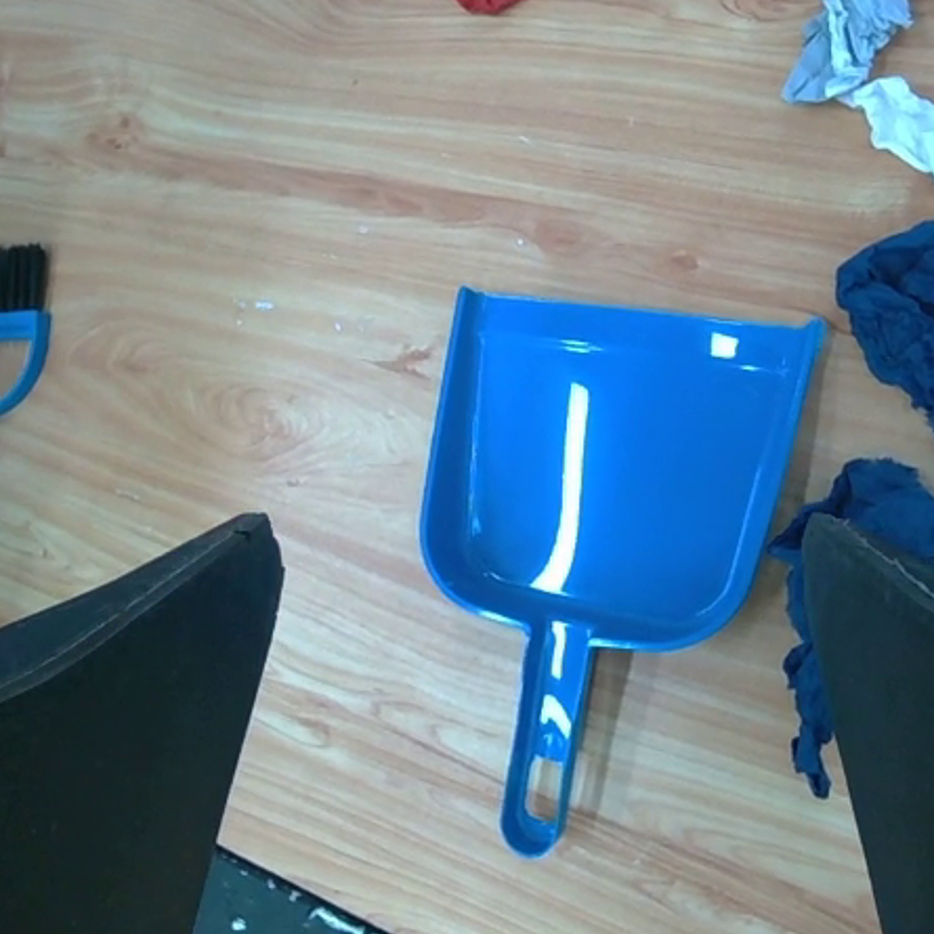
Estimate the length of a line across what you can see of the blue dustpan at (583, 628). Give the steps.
Actual size: about 18.7 cm
Opposite edges: (542, 855), (641, 310)
Size in pixels = sqrt((641 - 542)^2 + (855 - 310)^2) = 554 px
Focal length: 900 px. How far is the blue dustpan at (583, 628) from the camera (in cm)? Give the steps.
Distance from the camera = focal length * actual size / size in pixels = 900 * 18.7 / 554 = 30.4 cm
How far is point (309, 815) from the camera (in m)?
0.340
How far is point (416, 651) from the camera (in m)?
0.333
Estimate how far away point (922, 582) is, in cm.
10.4
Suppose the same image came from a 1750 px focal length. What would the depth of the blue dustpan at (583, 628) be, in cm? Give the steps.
Distance from the camera = focal length * actual size / size in pixels = 1750 * 18.7 / 554 = 59.1 cm
